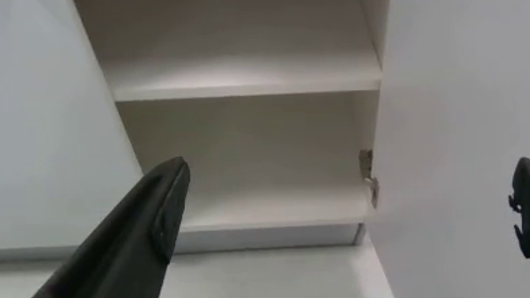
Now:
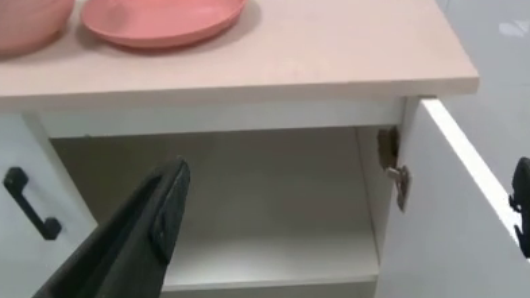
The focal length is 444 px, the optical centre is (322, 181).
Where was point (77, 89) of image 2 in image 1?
out of view
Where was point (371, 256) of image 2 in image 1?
[372, 65]
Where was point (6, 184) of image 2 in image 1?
out of view
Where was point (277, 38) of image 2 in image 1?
out of view
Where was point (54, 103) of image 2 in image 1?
out of view
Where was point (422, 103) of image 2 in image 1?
out of view
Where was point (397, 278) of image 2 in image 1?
[402, 40]
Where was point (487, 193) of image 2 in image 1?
out of view
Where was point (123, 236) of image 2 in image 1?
on the gripper
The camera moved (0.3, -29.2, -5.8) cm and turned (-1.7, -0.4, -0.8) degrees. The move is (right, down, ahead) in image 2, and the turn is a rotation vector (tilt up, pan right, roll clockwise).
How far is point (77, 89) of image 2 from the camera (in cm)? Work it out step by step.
In image 1: out of view, so can't triangulate
Estimated depth ≈ 36.4 cm
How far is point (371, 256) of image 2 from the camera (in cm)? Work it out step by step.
In image 1: (372, 65)
Lens distortion: small
Corrected for the turn = (372, 65) rotated by (1.7, 0.4, 0.8) degrees = (377, 51)
Parallax in y = 51 - 256 = -205 px
Pixels from centre = 51 - 181 = -130 px
Depth = (focal length × move down - pixels from centre × move ahead) / parallax = (444 × (-29.2) - (-130) × (-5.8)) / (-205) = (-12964.8 - 754) / (-205) = -13718.8 / (-205) = 66.9 cm
